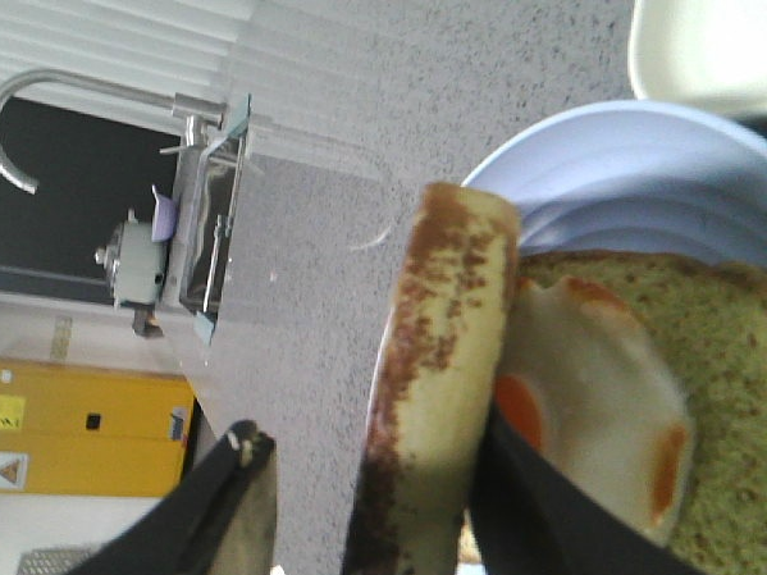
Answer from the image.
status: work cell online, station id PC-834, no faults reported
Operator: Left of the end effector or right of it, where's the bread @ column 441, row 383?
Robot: right
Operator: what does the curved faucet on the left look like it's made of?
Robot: shiny metal
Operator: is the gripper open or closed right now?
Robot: partly closed, around an object
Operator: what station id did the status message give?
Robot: PC-834
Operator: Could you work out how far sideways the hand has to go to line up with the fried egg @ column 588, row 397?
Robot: 5.6 cm right
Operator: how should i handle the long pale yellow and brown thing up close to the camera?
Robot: keep a gentle, steady hold on it so it doesn't get squashed or slip.
